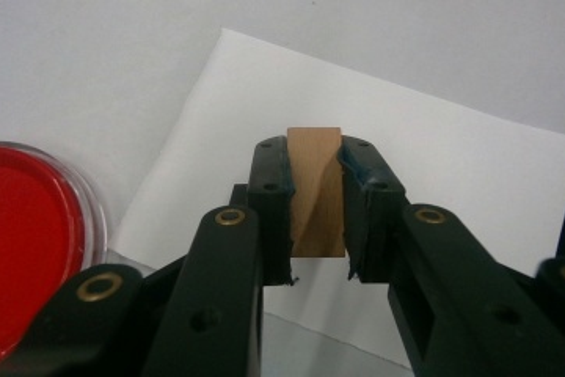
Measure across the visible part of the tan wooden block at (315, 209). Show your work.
Real size ≈ 3.9 cm
Edges: (314, 127), (317, 256)
Apparent size = √((317 - 314)² + (256 - 127)²) = 129 px
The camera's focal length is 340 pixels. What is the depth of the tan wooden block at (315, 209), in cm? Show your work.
Depth = focal length · real size / apparent size = 340 · 3.9 / 129 = 10.3 cm
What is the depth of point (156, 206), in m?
0.128
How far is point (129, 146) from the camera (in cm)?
13.4
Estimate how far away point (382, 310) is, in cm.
11.8
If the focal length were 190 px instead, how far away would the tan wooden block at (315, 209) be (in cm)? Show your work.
Depth = focal length · real size / apparent size = 190 · 3.9 / 129 = 5.7 cm
